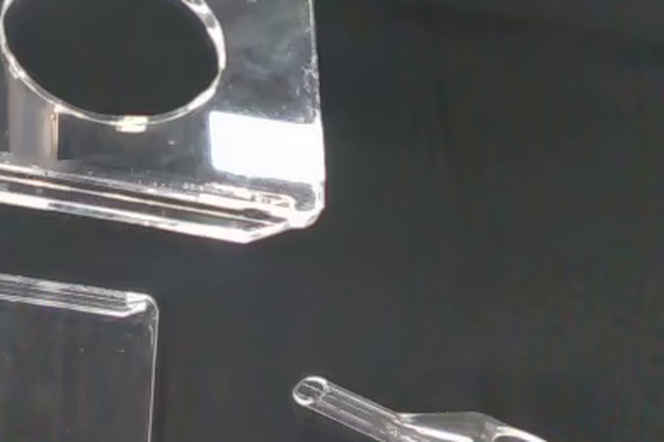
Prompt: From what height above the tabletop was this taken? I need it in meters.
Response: roughly 0.337 m

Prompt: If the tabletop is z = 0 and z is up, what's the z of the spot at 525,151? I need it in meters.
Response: roughly 0.000 m

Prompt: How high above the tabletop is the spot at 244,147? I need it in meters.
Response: roughly 0.187 m

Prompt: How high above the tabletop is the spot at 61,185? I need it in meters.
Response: roughly 0.184 m

